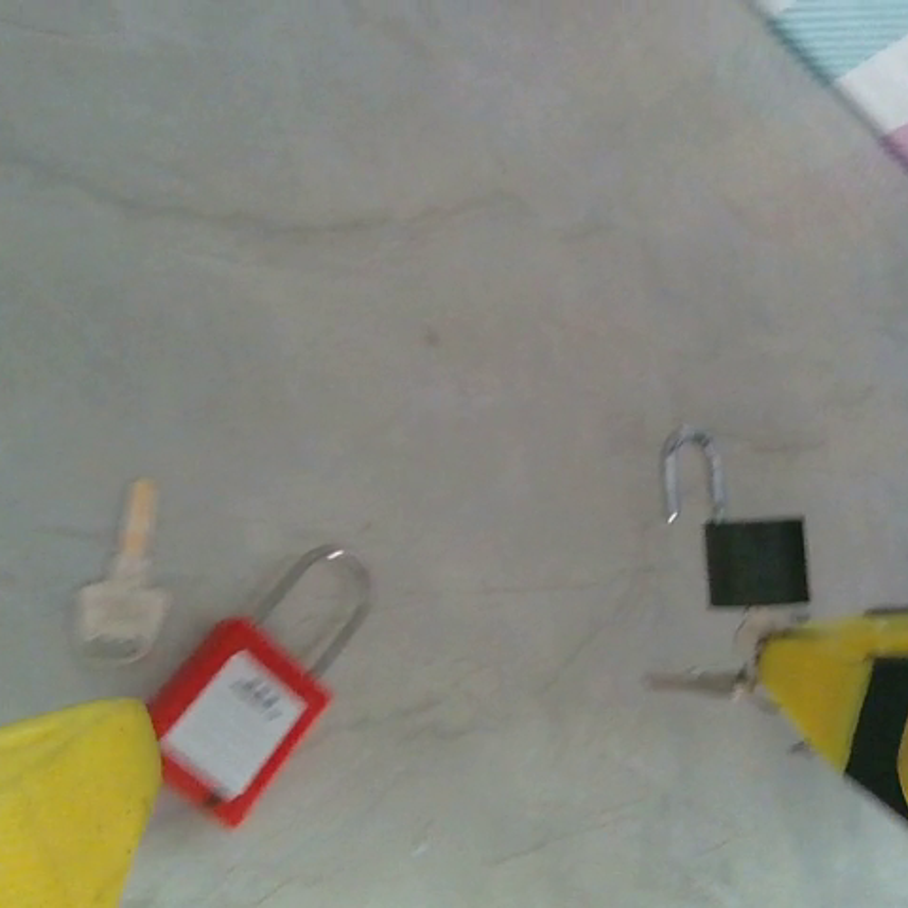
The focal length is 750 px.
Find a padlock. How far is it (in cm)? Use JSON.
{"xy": [235, 710], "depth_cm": 20.8}
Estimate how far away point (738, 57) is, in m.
0.509
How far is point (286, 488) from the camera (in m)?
0.250
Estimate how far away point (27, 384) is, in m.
0.208
